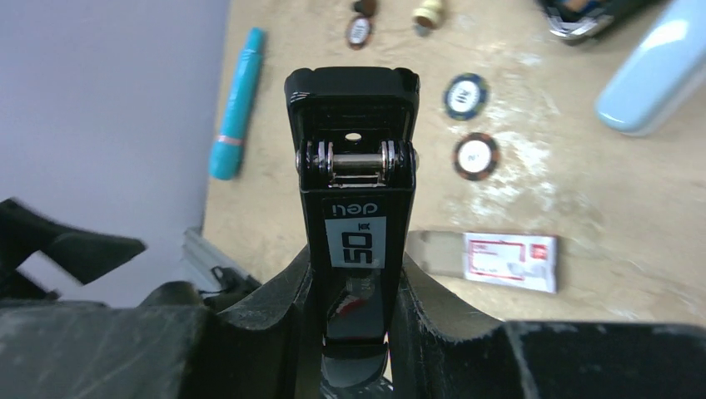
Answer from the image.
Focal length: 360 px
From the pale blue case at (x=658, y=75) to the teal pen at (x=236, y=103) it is 50.2 centimetres.
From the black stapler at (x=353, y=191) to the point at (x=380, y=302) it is 4.5 centimetres.
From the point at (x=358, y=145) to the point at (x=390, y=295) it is 5.0 centimetres.
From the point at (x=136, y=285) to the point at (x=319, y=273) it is 74.3 centimetres.
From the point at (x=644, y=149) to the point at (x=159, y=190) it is 72.3 centimetres.
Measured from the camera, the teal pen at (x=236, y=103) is 54.3 centimetres away.
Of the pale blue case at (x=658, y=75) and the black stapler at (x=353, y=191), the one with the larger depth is the pale blue case.
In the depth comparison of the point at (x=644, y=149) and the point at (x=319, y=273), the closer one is the point at (x=319, y=273).
